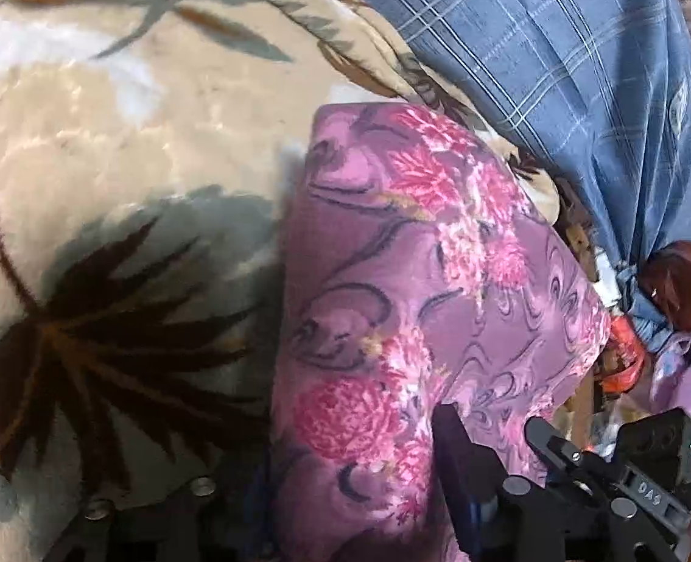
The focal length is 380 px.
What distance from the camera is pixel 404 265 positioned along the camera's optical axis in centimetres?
10.2

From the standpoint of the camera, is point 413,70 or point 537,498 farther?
point 413,70

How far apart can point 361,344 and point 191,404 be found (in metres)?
0.059

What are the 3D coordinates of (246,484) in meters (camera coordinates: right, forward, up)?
(-0.024, 0.078, -0.048)

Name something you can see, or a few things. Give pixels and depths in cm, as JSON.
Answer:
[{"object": "leaf-print blanket", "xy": [76, 175], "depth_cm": 8.8}, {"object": "purple floral garment", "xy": [411, 297], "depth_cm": 10.0}]

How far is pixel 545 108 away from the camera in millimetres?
366

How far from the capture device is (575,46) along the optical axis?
0.315 m

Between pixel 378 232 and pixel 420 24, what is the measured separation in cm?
31.0

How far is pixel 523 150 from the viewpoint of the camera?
408 mm

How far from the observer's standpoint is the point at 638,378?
0.542m

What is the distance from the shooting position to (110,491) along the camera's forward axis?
78 millimetres

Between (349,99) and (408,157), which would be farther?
(349,99)

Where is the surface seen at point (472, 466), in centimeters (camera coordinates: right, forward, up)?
(3.2, 8.2, -4.6)

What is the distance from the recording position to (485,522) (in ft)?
0.215

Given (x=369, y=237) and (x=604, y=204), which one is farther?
(x=604, y=204)

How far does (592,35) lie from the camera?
303mm

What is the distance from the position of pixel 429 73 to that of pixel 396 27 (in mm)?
59

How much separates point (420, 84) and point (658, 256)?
0.698m
